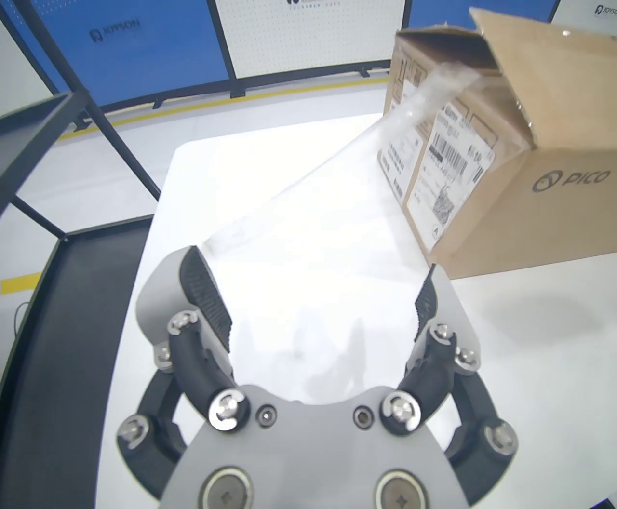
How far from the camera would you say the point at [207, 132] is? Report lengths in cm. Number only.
160.7
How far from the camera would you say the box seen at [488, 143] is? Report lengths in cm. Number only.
15.6
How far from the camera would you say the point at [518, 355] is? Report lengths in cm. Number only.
20.1
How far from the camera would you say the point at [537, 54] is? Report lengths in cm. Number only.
13.6
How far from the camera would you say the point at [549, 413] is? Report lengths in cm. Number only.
17.2
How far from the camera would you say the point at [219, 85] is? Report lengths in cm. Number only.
185.0
